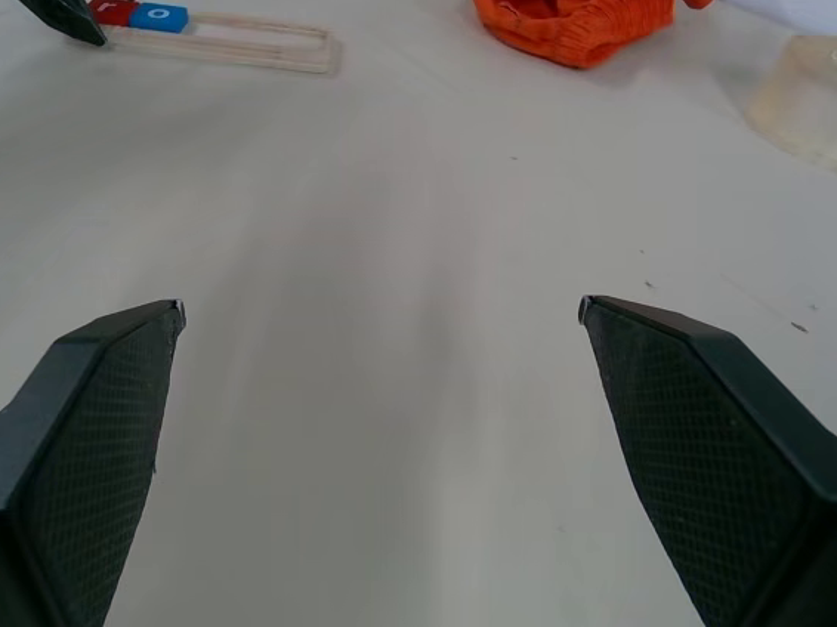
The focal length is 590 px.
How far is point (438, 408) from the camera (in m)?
0.219
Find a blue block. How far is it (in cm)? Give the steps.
Location: (153, 17)
Opposite edges: (133, 14), (189, 20)
Apparent size = √((189 - 133)² + (20 - 14)²) = 56 px
Actual size ≈ 3.4 cm
Distance from the camera = focal length × actual size / apparent size = 590 × 3.4 / 56 = 35.8 cm
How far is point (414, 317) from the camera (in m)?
0.252
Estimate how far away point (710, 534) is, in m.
0.068
